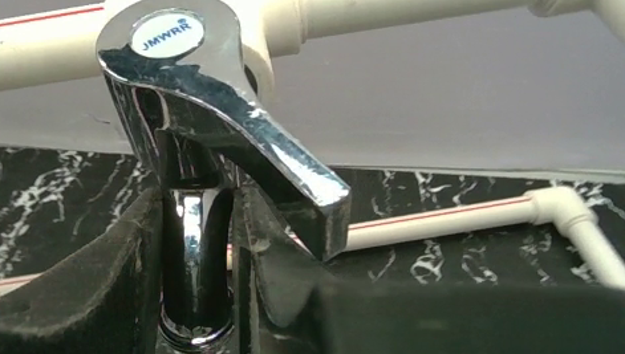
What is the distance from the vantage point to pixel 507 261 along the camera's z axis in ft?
1.910

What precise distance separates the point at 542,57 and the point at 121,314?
1.899ft

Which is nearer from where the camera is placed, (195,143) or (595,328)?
(595,328)

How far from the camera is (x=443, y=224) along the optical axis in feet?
1.940

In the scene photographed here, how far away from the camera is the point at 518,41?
23.00 inches

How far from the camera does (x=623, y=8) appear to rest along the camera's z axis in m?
0.184

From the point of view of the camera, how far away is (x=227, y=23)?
4.71 inches

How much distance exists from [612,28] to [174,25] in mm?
143

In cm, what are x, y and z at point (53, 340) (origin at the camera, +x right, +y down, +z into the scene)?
(-2.6, 1.6, 5.5)

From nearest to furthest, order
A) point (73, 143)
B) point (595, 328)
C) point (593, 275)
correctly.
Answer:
point (595, 328), point (593, 275), point (73, 143)

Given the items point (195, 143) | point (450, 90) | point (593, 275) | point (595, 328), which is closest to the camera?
point (595, 328)

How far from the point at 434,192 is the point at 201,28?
0.557 meters

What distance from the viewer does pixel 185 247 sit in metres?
0.125

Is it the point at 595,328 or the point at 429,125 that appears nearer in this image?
the point at 595,328

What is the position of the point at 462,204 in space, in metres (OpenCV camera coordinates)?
(0.154, 0.028, 0.638)

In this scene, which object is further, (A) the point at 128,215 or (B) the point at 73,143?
(B) the point at 73,143

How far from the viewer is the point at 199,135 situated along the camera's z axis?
112mm

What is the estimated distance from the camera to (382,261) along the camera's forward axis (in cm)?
58.8

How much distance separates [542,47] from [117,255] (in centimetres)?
57.0

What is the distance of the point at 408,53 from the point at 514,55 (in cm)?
10.1

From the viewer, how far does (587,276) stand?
56.5 centimetres

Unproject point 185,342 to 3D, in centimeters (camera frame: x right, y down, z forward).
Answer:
(-2.8, 3.6, 12.6)

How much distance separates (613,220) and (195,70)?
595mm
